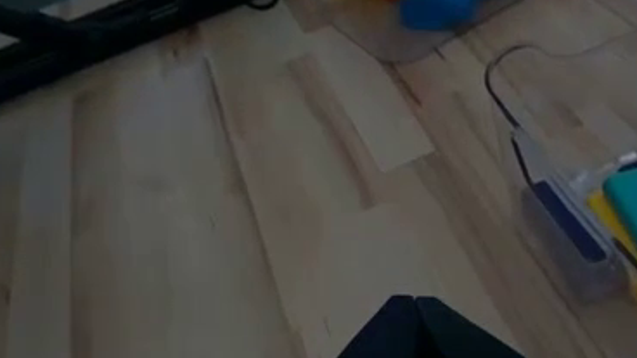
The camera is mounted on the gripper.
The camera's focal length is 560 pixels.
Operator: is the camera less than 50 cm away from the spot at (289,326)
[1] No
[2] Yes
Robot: [2]
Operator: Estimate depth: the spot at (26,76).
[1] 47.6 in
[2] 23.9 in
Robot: [2]
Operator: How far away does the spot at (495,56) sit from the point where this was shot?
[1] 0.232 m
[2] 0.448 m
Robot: [2]
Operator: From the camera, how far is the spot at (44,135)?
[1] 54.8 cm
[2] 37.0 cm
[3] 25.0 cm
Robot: [1]
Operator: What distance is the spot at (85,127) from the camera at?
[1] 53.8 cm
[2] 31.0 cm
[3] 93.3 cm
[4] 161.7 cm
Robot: [1]
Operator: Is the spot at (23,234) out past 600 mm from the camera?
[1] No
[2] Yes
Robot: [1]
